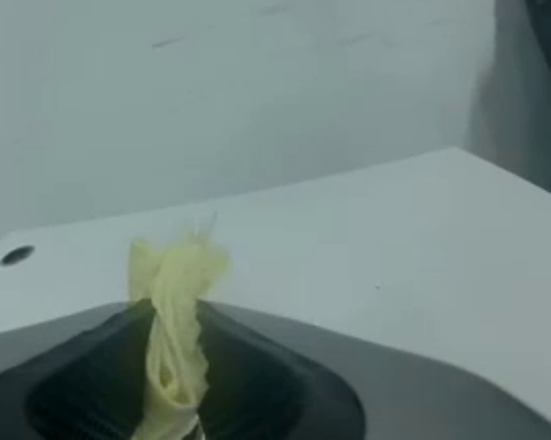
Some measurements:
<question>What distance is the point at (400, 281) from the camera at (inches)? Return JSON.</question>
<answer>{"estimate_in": 11.9}</answer>
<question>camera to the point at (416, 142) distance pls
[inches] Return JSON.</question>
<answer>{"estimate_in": 31.2}</answer>
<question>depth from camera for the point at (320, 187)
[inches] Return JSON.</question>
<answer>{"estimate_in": 19.6}</answer>
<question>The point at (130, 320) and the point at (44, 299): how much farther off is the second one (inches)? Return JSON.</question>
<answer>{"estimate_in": 9.2}</answer>
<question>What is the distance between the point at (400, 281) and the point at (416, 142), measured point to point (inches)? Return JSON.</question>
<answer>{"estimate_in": 23.8}</answer>
